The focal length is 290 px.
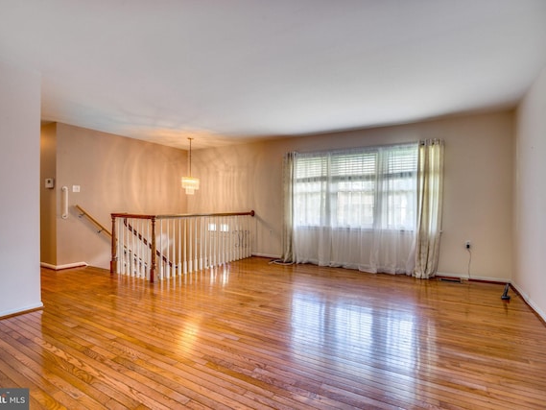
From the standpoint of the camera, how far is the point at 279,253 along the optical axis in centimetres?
614

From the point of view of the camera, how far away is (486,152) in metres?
4.37

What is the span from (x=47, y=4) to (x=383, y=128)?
4.63m

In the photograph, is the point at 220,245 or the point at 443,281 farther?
the point at 220,245

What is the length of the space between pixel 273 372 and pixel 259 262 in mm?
3782

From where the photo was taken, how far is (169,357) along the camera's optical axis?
2.19 metres

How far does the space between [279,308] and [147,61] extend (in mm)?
2865

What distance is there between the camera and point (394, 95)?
3610 mm

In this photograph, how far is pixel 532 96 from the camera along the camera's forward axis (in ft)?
10.9

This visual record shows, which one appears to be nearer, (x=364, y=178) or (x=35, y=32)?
(x=35, y=32)

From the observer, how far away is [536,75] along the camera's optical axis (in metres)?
3.06

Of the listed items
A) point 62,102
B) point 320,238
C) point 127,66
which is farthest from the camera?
point 320,238

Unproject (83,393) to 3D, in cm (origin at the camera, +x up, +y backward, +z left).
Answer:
(-114, -176, 115)

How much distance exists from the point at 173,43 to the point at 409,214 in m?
4.16

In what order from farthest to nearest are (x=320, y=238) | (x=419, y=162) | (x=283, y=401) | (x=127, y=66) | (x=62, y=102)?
(x=320, y=238) → (x=419, y=162) → (x=62, y=102) → (x=127, y=66) → (x=283, y=401)

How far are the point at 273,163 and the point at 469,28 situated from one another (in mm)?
4229

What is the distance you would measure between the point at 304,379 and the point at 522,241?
3531 millimetres

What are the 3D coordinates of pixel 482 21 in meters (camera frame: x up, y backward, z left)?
(1.33, -2.14, -1.52)

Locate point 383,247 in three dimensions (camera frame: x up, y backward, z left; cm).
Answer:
(-73, -505, -190)

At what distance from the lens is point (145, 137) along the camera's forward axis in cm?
605

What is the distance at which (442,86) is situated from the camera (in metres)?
3.35

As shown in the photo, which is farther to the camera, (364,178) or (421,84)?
(364,178)

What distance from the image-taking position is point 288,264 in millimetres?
5633
